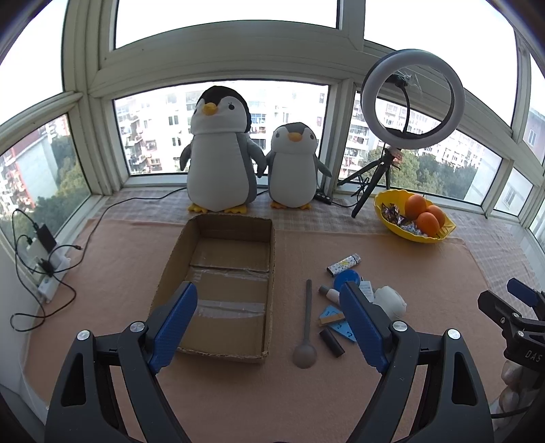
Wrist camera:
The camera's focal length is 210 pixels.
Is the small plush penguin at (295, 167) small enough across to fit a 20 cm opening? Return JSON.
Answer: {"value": true}
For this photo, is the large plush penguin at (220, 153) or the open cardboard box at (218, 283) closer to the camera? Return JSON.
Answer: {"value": "open cardboard box"}
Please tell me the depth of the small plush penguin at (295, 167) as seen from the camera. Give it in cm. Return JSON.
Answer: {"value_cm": 46.5}
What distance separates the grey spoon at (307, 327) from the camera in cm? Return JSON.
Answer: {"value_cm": 30.3}
